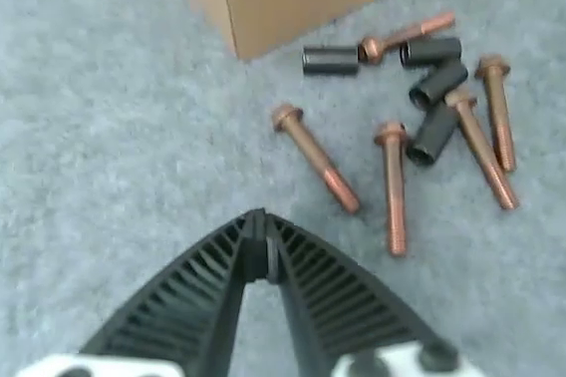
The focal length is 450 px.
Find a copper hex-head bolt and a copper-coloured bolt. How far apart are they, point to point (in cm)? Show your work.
Copper hex-head bolt: pixel (390, 136), depth ≈ 25.3 cm
Copper-coloured bolt: pixel (286, 116), depth ≈ 26.0 cm
Gap in the image plane ≈ 6.0 cm
Depth gap = 26.0 - 25.3 = 0.7 cm
Total distance = √(gap in the image plane² + depth gap²) = √(6.0² + 0.7²) = 6.0 cm
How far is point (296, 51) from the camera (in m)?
0.30
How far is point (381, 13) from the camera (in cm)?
31.6
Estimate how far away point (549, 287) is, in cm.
22.7
